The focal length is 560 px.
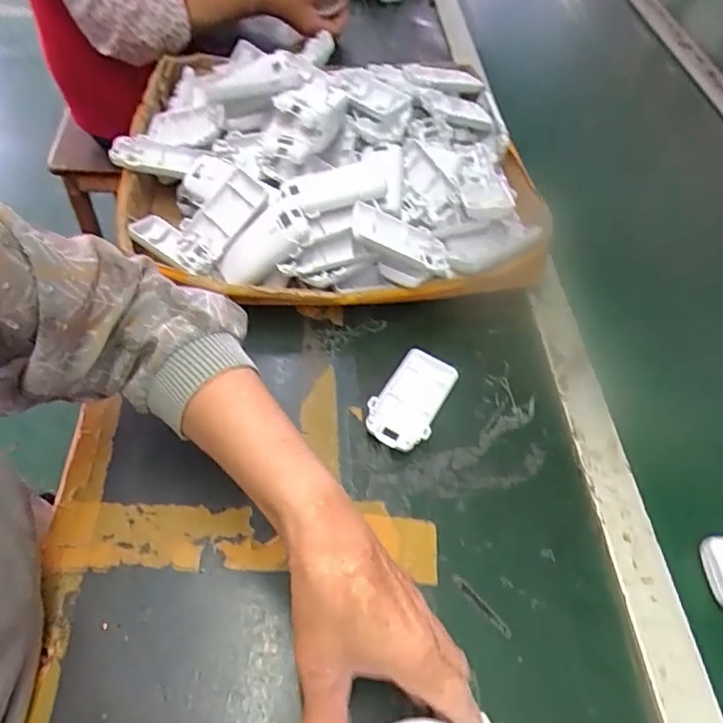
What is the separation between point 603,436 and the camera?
1.540 ft

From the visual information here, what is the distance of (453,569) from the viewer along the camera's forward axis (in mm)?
397

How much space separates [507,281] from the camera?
20.36 inches

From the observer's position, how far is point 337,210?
48.3cm

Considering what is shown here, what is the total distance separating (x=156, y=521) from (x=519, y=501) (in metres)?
0.27

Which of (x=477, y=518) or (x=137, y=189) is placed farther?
(x=137, y=189)

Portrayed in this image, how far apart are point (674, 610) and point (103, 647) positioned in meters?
0.38

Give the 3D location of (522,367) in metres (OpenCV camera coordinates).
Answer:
(0.147, 0.006, 0.508)

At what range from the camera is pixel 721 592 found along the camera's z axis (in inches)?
15.42

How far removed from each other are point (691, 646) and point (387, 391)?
0.906 feet

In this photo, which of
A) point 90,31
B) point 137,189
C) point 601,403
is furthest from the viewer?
point 90,31

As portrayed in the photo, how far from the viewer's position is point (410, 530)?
41.0cm

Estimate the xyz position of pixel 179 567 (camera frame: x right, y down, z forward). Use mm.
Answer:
(-124, 140, 379)

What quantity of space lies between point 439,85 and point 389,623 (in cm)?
56.0

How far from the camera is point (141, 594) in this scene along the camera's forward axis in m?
0.37

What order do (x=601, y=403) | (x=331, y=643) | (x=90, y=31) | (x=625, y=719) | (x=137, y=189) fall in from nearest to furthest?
(x=331, y=643) → (x=625, y=719) → (x=601, y=403) → (x=137, y=189) → (x=90, y=31)

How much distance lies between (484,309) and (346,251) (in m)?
0.14

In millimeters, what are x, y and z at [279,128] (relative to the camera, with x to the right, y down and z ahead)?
(-77, -219, 522)

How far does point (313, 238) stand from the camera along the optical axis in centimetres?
48.3

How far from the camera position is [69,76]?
803 mm

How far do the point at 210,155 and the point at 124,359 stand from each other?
27.6 centimetres

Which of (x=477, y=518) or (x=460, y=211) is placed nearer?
(x=477, y=518)

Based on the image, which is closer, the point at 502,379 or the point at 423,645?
the point at 423,645
